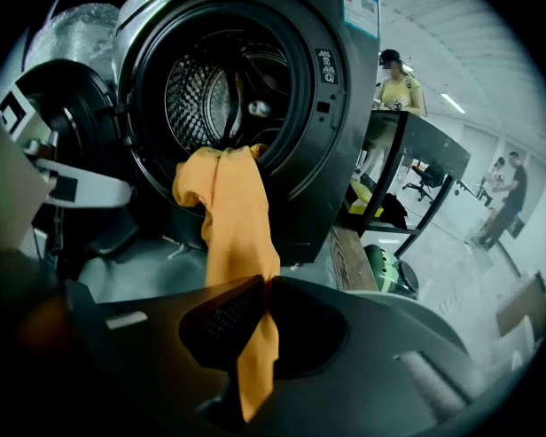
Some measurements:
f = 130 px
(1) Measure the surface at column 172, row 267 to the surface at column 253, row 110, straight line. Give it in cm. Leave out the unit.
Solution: 74.9
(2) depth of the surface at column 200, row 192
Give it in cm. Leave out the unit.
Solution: 18.6
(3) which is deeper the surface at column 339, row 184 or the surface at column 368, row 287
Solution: surface at column 368, row 287
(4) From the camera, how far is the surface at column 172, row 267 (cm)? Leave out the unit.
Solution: 42.9
